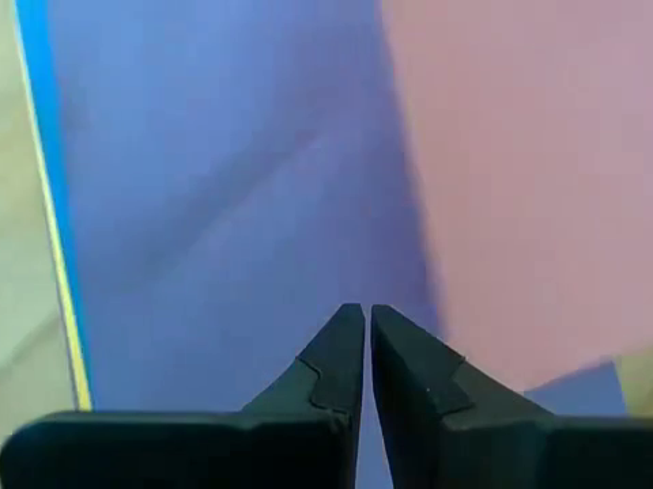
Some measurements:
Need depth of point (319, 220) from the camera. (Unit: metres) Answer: 0.203
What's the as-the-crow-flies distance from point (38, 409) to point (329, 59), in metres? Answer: 0.198
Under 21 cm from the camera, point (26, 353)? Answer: yes
